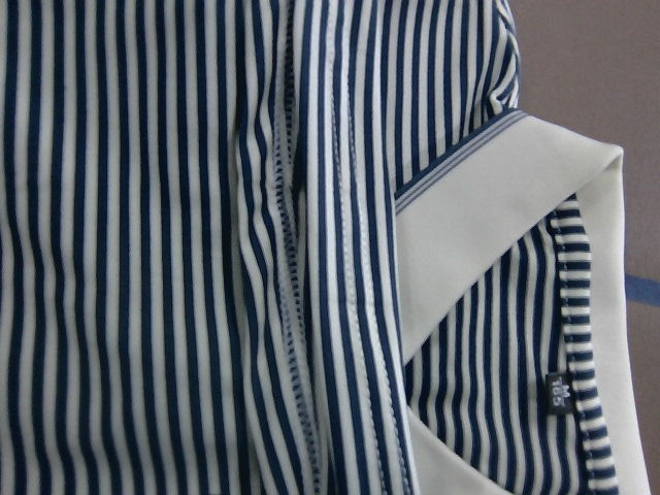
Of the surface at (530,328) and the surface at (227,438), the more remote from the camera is the surface at (530,328).
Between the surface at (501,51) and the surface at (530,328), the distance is 10cm.
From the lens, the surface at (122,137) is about 15cm away.
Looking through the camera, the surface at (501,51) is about 18cm away.
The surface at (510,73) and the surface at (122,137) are 14cm apart.
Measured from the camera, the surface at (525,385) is 17cm away.
